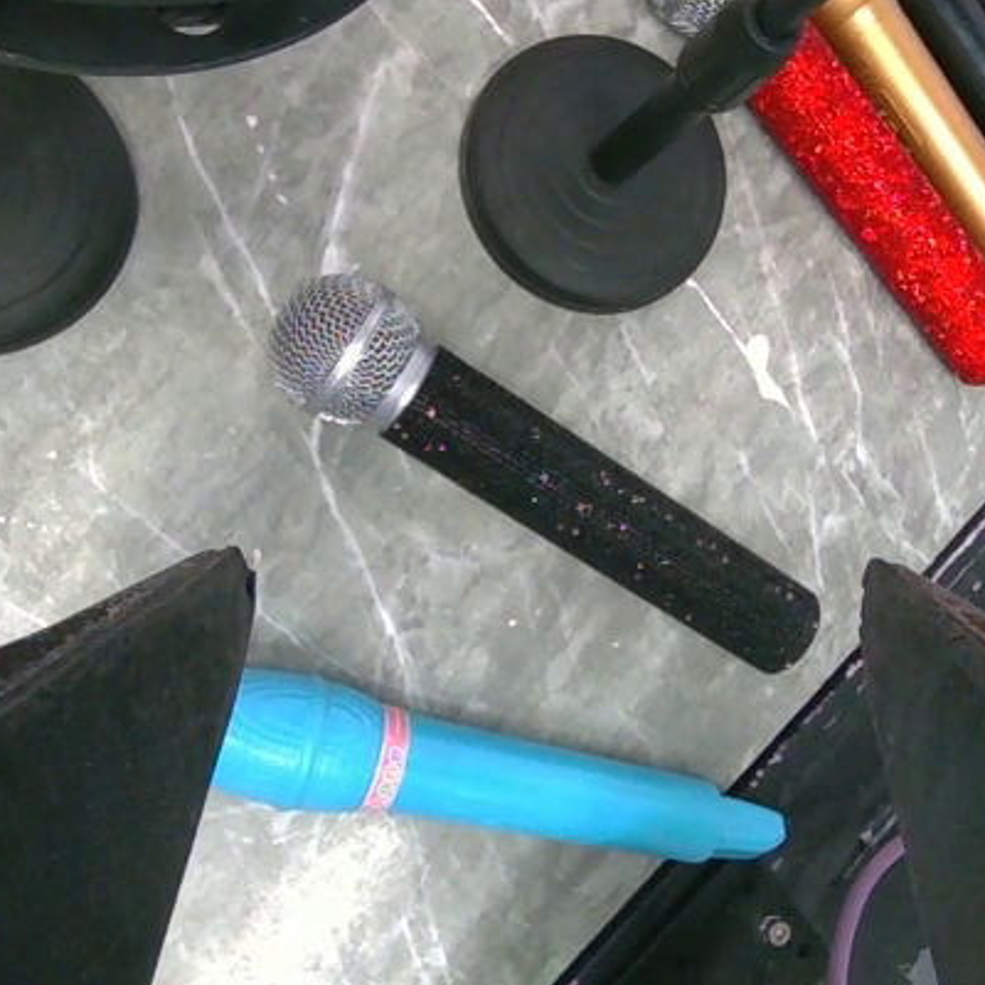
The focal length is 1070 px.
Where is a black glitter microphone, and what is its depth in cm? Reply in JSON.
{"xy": [363, 370], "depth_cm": 34.9}
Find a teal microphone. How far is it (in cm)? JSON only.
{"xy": [326, 752], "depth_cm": 34.7}
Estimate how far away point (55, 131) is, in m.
0.349
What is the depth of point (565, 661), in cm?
42.1
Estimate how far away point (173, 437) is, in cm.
37.3
